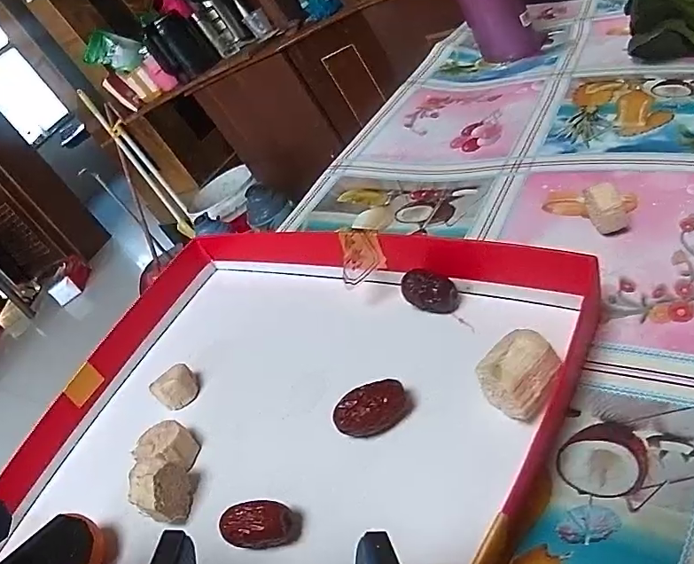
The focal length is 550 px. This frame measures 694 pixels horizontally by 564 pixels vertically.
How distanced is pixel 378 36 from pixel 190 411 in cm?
137.8

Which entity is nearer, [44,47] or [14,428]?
[44,47]

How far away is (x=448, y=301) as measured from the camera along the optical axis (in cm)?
24.2

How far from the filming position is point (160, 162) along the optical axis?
2073 millimetres

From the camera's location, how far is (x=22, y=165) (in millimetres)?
3113

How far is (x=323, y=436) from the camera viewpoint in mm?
219

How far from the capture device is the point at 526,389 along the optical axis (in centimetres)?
17.9

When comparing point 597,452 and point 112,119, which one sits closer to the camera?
point 597,452

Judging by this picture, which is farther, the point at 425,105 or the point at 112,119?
the point at 112,119

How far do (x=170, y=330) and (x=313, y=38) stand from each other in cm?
126.4

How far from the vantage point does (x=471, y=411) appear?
200mm

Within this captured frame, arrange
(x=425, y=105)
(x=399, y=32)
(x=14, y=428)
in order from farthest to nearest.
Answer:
(x=14, y=428)
(x=399, y=32)
(x=425, y=105)

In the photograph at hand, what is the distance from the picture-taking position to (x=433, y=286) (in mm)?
242

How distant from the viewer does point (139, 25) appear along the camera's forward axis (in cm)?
189.5

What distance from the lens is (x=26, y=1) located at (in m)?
1.644

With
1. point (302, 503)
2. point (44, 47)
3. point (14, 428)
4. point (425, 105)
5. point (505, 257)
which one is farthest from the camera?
point (14, 428)

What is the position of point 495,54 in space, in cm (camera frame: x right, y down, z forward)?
(14.5, -22.5, 48.6)

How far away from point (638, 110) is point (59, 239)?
3.721 metres

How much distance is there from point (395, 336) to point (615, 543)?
135mm

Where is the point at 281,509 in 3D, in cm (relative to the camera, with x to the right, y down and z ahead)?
(-2.3, 8.1, 18.2)

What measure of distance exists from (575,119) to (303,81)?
1220mm

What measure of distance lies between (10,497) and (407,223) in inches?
11.48

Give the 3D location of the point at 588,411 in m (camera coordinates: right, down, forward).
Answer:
(0.089, 0.043, 0.182)
